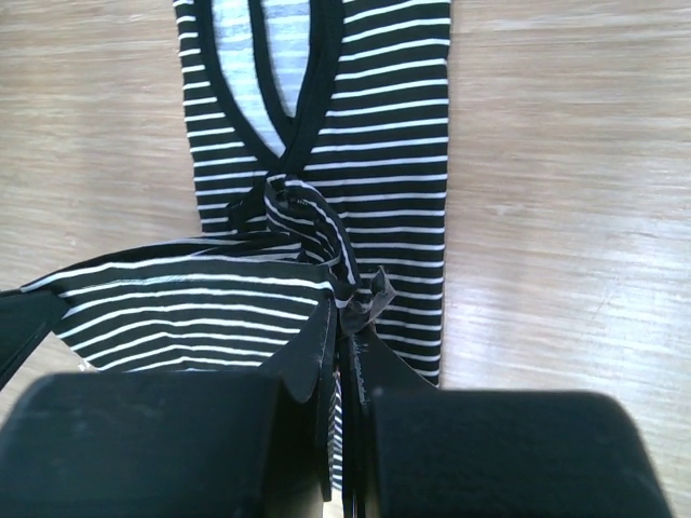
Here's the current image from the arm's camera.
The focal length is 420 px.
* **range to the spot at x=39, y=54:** 31.8 cm.
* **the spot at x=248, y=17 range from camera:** 24.9 cm.
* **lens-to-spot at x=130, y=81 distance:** 29.3 cm.
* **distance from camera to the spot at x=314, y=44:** 23.5 cm.
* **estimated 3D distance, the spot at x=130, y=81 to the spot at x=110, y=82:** 1.8 cm.
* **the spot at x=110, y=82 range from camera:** 29.9 cm.
